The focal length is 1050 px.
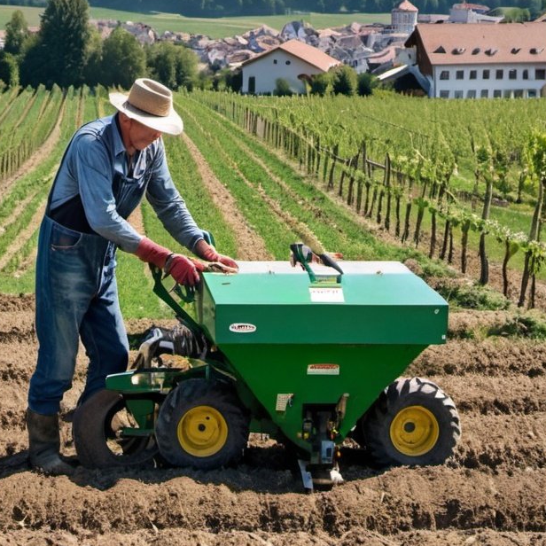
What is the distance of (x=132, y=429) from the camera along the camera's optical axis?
720 centimetres

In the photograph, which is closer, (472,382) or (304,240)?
(472,382)

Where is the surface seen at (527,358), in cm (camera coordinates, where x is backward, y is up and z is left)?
(-1039, -83, -246)

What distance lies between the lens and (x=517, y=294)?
1571 cm

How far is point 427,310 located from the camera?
6700 millimetres

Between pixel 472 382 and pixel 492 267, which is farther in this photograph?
pixel 492 267

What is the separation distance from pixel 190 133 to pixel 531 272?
28.4 metres

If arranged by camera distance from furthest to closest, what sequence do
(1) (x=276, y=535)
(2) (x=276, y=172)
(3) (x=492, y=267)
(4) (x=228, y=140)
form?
(4) (x=228, y=140)
(2) (x=276, y=172)
(3) (x=492, y=267)
(1) (x=276, y=535)

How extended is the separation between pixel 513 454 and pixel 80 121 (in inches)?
1680

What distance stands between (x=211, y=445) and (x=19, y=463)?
1392mm

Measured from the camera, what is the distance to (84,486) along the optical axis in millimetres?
6637

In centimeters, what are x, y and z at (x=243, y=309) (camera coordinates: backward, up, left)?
(-652, -23, 19)

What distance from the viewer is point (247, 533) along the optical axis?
20.1 ft

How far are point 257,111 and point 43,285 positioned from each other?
40.3 meters

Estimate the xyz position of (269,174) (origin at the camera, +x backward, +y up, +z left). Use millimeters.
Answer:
(-29451, 2781, 114)

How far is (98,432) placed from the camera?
7114mm

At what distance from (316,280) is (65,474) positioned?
2.09 m

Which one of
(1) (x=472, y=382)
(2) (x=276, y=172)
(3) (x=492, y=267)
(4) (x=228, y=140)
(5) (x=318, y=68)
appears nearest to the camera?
(1) (x=472, y=382)

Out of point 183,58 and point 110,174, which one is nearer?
point 110,174

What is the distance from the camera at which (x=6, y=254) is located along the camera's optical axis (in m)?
18.5

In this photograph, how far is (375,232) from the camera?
2059 cm

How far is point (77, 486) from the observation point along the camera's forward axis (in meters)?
6.60

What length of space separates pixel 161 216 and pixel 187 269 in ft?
3.22
